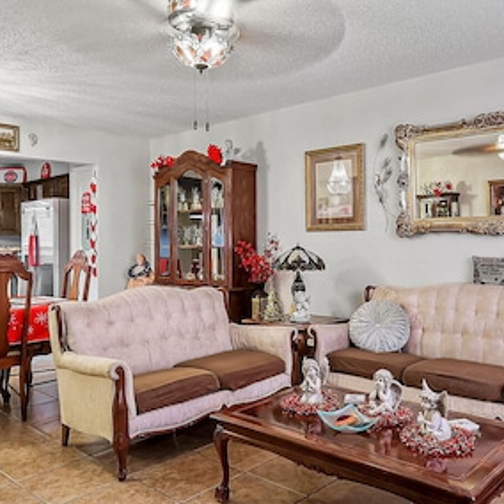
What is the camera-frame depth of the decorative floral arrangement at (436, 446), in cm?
208.4
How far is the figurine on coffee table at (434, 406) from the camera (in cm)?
219.9
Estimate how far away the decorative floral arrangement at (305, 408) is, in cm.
258.0
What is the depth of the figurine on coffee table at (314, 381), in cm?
267.6
